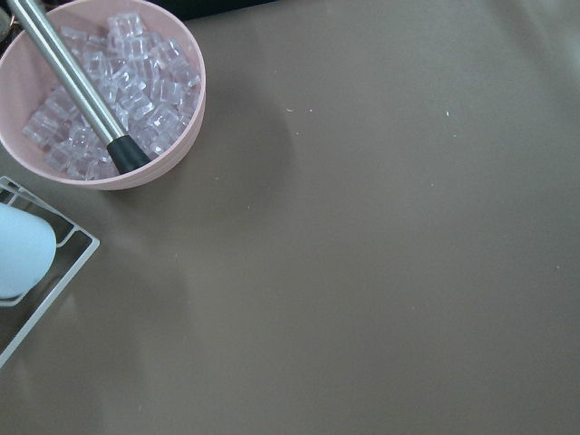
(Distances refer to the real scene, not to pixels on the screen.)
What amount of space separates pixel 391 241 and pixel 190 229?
21.0cm

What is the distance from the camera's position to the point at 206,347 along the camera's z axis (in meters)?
0.412

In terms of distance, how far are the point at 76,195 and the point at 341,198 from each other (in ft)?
0.931

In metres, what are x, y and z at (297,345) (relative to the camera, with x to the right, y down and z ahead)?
(0.007, 0.123, 0.413)

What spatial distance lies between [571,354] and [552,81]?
304mm

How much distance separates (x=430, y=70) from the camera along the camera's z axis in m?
0.490

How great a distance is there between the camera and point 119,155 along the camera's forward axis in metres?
0.367

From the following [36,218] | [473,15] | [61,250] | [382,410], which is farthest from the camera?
[473,15]

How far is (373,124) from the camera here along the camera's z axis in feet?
1.552

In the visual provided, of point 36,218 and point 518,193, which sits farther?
point 518,193

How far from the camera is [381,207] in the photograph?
0.449 m

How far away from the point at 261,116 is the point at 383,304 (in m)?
0.245

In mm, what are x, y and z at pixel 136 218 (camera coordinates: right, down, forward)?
(-163, -1, 446)

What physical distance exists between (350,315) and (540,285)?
19.7cm

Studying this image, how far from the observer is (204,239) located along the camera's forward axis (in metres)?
0.440

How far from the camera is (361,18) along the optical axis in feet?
1.667

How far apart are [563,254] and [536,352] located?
0.105m

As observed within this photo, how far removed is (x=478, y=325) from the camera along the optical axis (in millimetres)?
417

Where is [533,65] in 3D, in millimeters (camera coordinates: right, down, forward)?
(284, -181, 491)

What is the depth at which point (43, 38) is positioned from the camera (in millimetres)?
358

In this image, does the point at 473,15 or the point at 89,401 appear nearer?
the point at 89,401

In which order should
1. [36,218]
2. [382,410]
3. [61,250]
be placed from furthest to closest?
1. [61,250]
2. [382,410]
3. [36,218]

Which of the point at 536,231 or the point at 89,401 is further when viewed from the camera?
the point at 536,231
